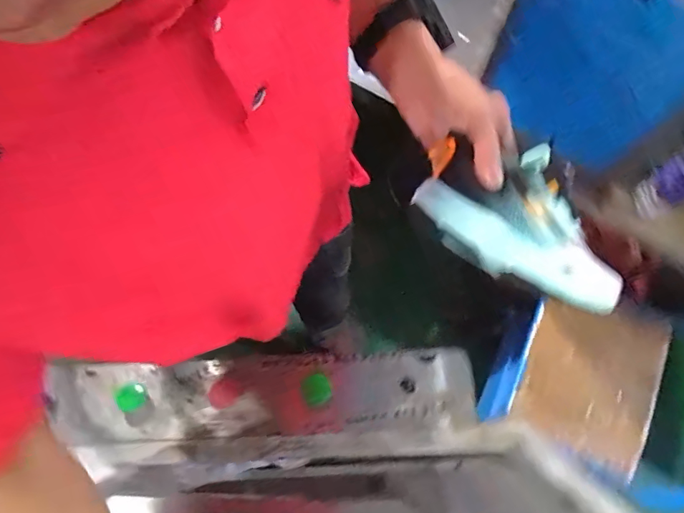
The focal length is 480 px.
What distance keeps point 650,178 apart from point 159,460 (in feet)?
2.85

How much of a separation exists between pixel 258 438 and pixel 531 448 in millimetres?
353

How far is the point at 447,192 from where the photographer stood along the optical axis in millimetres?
423

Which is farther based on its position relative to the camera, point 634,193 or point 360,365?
point 634,193

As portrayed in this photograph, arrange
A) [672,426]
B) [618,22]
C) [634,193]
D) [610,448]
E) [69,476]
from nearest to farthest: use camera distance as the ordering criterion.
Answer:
[69,476], [618,22], [634,193], [610,448], [672,426]

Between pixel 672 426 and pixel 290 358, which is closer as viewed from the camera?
pixel 290 358

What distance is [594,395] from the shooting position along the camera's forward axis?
0.96 meters

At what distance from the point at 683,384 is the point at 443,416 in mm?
988

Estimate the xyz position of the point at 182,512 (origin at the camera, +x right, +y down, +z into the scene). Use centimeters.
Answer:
(-16.2, 26.1, 49.5)

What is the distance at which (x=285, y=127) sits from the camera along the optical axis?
11.76 inches

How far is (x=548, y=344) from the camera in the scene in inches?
40.12

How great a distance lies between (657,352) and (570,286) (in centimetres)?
70.2

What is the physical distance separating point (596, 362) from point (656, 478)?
1.960 feet

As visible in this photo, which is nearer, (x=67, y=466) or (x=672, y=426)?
(x=67, y=466)

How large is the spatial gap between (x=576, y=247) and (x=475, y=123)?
14.1cm

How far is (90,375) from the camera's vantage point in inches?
26.29

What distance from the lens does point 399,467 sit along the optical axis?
2.259ft

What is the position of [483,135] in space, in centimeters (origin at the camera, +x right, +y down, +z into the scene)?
(12.1, -10.3, 40.8)

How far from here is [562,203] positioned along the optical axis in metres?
0.43

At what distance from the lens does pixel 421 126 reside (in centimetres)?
44.2

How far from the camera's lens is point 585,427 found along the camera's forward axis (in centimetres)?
95.7

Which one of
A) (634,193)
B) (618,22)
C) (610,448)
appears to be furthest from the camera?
(610,448)

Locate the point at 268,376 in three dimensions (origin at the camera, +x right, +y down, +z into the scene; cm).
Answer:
(-10.0, 16.4, 66.0)
